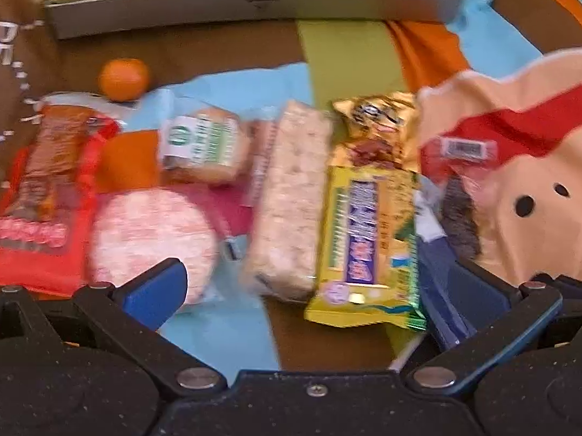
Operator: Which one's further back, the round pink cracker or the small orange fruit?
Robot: the small orange fruit
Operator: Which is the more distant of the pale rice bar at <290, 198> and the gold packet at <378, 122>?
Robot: the gold packet
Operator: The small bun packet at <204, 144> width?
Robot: about 5.7 cm
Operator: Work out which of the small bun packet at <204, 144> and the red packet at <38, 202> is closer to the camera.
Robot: the red packet
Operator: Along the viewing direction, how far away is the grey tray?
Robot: about 28.5 cm
